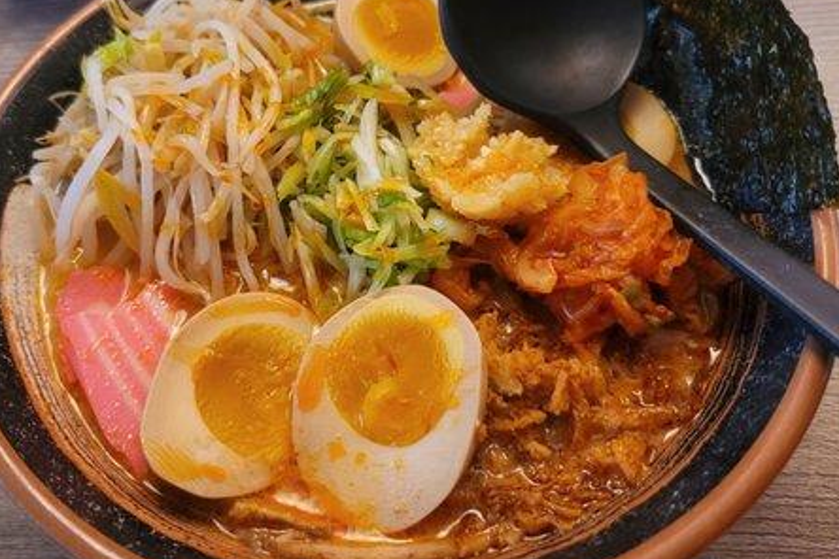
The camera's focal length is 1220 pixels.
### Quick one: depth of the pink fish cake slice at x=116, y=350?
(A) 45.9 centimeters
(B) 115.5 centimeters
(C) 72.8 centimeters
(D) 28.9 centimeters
D

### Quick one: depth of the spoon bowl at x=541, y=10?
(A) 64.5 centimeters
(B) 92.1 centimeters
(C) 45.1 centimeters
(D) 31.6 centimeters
D

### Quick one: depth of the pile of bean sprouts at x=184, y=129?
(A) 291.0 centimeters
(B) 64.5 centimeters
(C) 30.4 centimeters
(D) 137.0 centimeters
C

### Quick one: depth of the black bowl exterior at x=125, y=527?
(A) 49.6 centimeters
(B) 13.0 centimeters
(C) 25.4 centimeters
C

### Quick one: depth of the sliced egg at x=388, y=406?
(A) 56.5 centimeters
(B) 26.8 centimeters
B

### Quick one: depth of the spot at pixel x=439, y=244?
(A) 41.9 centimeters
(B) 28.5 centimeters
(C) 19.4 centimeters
B

